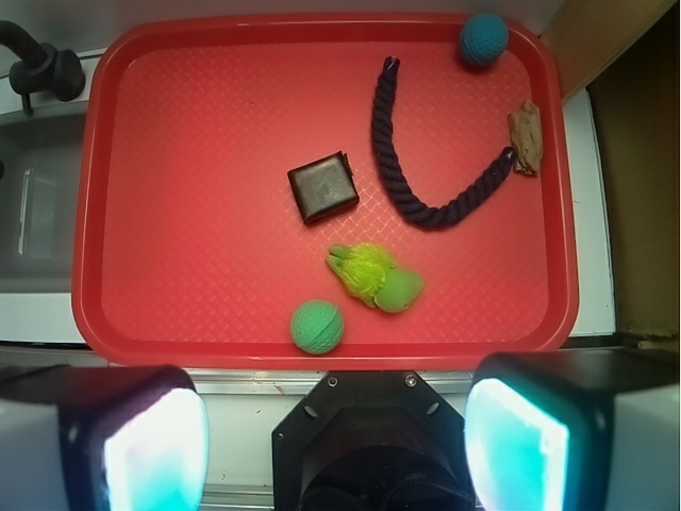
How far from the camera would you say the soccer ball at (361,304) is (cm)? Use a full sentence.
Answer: The camera can't see the soccer ball from here.
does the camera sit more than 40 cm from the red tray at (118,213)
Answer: No.
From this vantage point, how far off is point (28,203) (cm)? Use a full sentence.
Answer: The camera is separated from point (28,203) by 31.2 cm.
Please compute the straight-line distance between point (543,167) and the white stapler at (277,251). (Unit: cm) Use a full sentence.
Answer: This image doesn't seem to have a white stapler in it.
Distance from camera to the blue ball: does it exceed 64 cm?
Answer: No.
